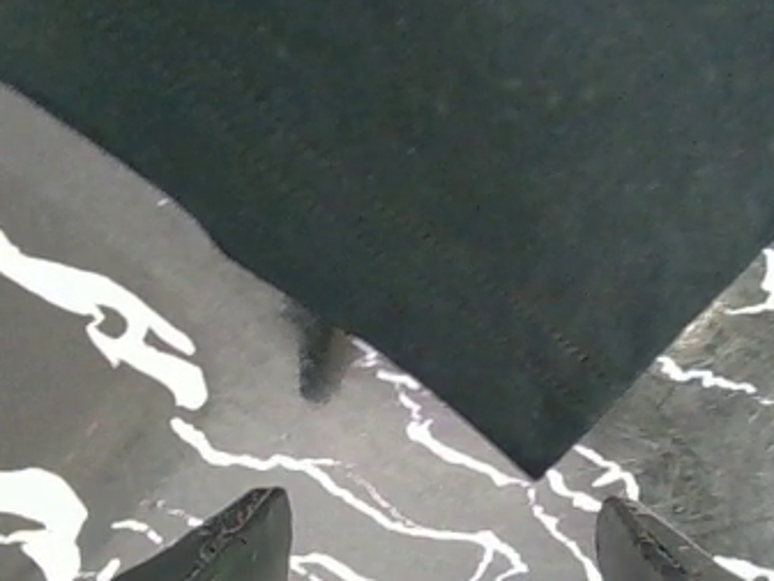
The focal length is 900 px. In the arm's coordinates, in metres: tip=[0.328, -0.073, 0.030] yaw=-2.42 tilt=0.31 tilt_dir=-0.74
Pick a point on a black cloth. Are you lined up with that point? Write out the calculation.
Black cloth: pixel (501, 97)
Where the gripper would land: (448, 450)
Error right in the image ≈ 0.007 m
Error up in the image ≈ 0.064 m
Image right, in the arm's axes = (cos(yaw), sin(yaw)) = (cos(-2.42), sin(-2.42)) = (-0.751, -0.661)
Image up, in the arm's axes = (-sin(yaw), cos(yaw)) = (0.661, -0.751)
Move = error right × image right + error up × image up = 0.007 × (-0.751, -0.661) + 0.064 × (0.661, -0.751) = (0.037, -0.053) m
Goal = tip + move = (0.328, -0.073) + (0.037, -0.053) = (0.365, -0.126) m
Length of the move = √(0.037² + (-0.053)²) = 0.065 m
Lined up (within 0.02 m)? 0.065 ≥ 0.02, so no
